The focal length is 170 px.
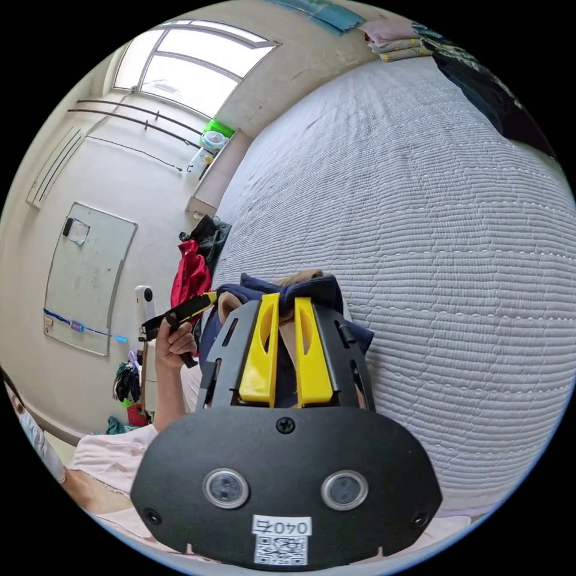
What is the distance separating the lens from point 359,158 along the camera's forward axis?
257 millimetres

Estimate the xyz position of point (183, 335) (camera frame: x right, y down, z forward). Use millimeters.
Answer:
(-182, 71, 256)

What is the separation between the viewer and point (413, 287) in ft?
0.483

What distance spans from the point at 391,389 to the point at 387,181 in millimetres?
286

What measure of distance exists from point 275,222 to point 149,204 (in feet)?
5.237

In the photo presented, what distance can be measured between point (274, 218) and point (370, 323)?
0.370 m

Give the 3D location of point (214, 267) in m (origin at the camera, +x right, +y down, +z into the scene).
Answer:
(-0.322, -0.120, 0.697)

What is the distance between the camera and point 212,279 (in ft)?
2.176

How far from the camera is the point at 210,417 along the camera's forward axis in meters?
0.044

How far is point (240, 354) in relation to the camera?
0.239ft

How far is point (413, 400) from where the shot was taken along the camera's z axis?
0.115 meters

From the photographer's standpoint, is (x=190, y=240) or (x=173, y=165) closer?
(x=190, y=240)

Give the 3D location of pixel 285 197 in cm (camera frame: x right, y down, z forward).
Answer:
(-0.4, -26.8, 41.9)

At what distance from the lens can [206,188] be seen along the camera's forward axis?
3.947 feet

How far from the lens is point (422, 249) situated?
149 millimetres

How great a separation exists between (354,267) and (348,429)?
19.9cm

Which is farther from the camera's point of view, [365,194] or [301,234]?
[301,234]

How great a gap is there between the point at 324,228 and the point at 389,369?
9.29 inches

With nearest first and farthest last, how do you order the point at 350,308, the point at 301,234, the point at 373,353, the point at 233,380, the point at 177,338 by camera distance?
the point at 233,380 < the point at 373,353 < the point at 350,308 < the point at 177,338 < the point at 301,234

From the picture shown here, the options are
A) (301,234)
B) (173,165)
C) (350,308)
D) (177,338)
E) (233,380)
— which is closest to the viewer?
(233,380)

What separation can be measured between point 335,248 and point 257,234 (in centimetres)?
30.2

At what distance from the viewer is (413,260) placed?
154 mm
